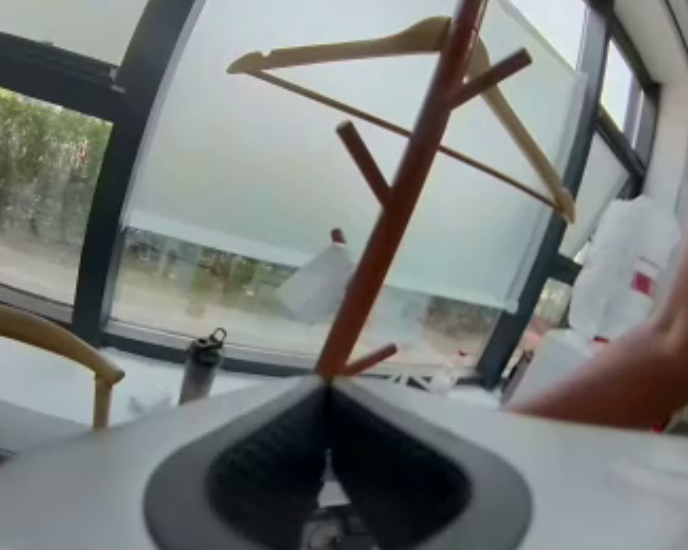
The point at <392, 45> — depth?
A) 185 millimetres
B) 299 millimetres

B

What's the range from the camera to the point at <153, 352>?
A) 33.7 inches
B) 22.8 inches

A

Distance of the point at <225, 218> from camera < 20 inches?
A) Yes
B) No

B

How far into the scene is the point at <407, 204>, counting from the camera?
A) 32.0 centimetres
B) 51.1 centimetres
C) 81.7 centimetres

A

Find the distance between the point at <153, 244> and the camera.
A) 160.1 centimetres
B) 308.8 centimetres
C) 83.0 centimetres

C

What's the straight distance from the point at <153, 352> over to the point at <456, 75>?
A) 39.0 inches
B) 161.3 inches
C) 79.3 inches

A

